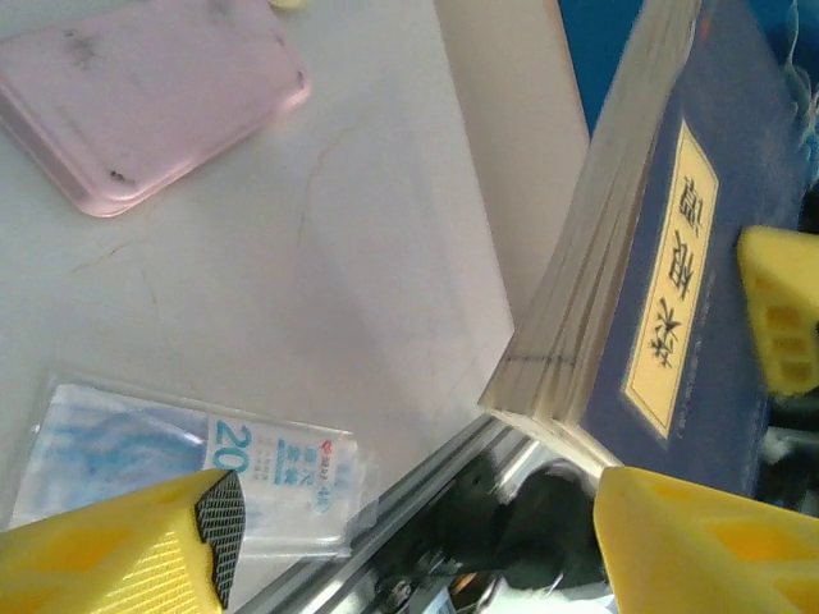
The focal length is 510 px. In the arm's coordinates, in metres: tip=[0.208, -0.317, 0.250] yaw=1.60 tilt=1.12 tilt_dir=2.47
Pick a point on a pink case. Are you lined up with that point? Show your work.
Pink case: at (142, 90)
Going straight down, the gripper lands at: (15, 479)
Offset right in the picture ≈ 0.010 m
Offset up in the picture ≈ 0.207 m
Picture right, in the arm's axes = (cos(yaw), sin(yaw)) = (cos(1.60), sin(1.60)) = (-0.029, 1.000)
Picture up, in the arm's axes = (-sin(yaw), cos(yaw)) = (-1.000, -0.029)
Move = offset right × picture right + offset up × picture up = 0.010 × (-0.029, 1.000) + 0.207 × (-1.000, -0.029) = (-0.207, 0.004) m
New position = tip + move = (0.208, -0.317) + (-0.207, 0.004) = (0.001, -0.313) m
Distance to move = √((-0.207)² + 0.004²) = 0.207 m
Lined up (within 0.02 m)? 0.207 ≥ 0.02, so no
